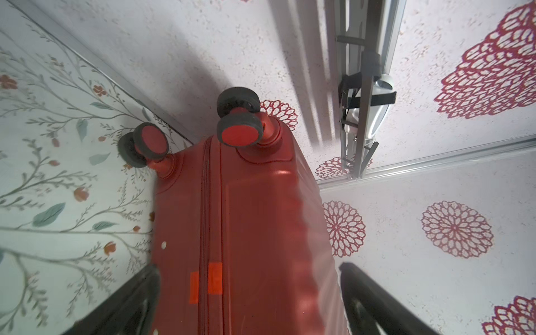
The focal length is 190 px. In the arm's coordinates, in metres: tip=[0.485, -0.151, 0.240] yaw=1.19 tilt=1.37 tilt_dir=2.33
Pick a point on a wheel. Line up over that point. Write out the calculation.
Wheel: pixel (237, 97)
Where the gripper would land: (38, 290)
Error right in the picture ≈ 0.013 m
Error up in the picture ≈ 0.172 m
Picture right, in the arm's axes = (cos(yaw), sin(yaw)) = (cos(1.19), sin(1.19)) = (0.372, 0.928)
Picture up, in the arm's axes = (-sin(yaw), cos(yaw)) = (-0.928, 0.372)
Move = error right × picture right + error up × picture up = 0.013 × (0.372, 0.928) + 0.172 × (-0.928, 0.372) = (-0.155, 0.076) m
New position = tip + move = (0.485, -0.151) + (-0.155, 0.076) = (0.330, -0.075) m
Distance to move = √((-0.155)² + 0.076²) = 0.173 m
Lined up already (within 0.02 m)? 0.173 ≥ 0.02, so no
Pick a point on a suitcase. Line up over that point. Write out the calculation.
Suitcase: pixel (241, 253)
Where the gripper would land: (38, 290)
Error right in the picture ≈ 0.096 m
Error up in the picture ≈ 0.034 m
Picture right, in the arm's axes = (cos(yaw), sin(yaw)) = (cos(1.19), sin(1.19)) = (0.372, 0.928)
Picture up, in the arm's axes = (-sin(yaw), cos(yaw)) = (-0.928, 0.372)
Move = error right × picture right + error up × picture up = 0.096 × (0.372, 0.928) + 0.034 × (-0.928, 0.372) = (0.004, 0.102) m
New position = tip + move = (0.485, -0.151) + (0.004, 0.102) = (0.489, -0.049) m
Distance to move = √(0.004² + 0.102²) = 0.102 m
Lined up already (within 0.02 m)? 0.102 ≥ 0.02, so no
